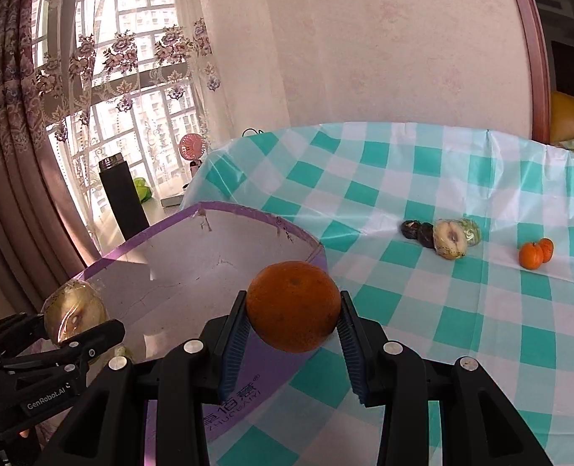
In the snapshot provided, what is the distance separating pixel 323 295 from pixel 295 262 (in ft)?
0.07

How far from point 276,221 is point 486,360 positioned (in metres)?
0.28

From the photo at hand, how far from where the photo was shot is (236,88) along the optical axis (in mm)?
939

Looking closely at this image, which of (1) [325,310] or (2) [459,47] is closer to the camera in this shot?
(1) [325,310]

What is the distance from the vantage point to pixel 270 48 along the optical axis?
2.399 ft

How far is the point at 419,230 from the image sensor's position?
37.7 centimetres

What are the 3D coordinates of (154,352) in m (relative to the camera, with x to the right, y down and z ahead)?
(-0.181, 0.161, 0.291)

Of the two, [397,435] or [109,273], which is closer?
[397,435]

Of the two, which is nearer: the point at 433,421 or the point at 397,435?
the point at 397,435

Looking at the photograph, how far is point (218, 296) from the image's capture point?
0.37 metres

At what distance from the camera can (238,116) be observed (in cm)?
101.6

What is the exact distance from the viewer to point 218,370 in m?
0.07

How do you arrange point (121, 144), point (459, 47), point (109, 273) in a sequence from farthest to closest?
point (121, 144), point (459, 47), point (109, 273)

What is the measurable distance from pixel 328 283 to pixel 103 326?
0.507 ft

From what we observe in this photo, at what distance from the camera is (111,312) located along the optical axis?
318mm

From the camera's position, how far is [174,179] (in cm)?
107.1

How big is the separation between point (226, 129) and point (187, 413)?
1.19 metres

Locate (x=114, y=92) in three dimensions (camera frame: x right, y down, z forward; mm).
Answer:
(-677, -546, 734)

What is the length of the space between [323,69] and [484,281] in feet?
3.15

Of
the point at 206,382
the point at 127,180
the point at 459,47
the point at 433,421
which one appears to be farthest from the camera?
the point at 459,47

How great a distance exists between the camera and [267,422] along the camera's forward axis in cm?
19.8

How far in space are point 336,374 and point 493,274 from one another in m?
0.27

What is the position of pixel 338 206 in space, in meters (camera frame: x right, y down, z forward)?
(0.088, -0.045, 0.439)
